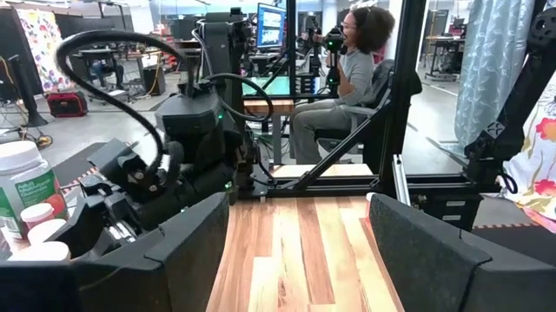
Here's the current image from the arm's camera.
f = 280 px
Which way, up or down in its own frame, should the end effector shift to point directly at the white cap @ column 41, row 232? Down.
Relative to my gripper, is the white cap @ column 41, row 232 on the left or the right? Left.
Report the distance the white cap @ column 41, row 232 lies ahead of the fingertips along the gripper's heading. 15.1 centimeters.
